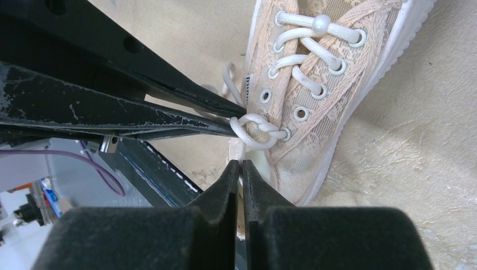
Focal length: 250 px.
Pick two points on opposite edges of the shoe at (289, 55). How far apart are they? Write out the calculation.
Actual size ~ 8.5 cm
Edges: (250, 31), (361, 100)
Size in the image = sqrt((361 - 250)**2 + (100 - 31)**2) = 131 px
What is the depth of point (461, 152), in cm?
15.2
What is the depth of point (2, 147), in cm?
36.9
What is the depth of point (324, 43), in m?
0.13
